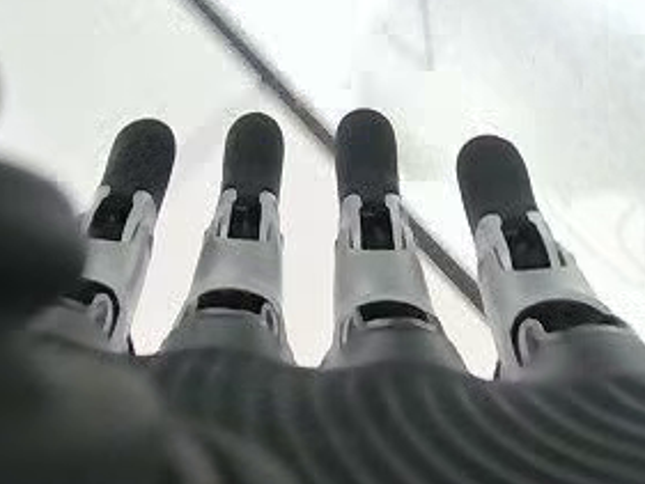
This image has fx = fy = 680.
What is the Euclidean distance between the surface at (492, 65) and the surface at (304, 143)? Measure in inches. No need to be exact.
6 inches
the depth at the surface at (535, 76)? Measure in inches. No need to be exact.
20 inches
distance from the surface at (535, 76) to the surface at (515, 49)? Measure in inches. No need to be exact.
1 inch
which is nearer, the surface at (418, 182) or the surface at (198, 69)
The surface at (198, 69)
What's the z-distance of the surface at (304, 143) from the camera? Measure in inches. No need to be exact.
21 inches
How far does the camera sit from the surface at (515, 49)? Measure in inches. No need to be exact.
20 inches
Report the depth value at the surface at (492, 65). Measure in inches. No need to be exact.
20 inches
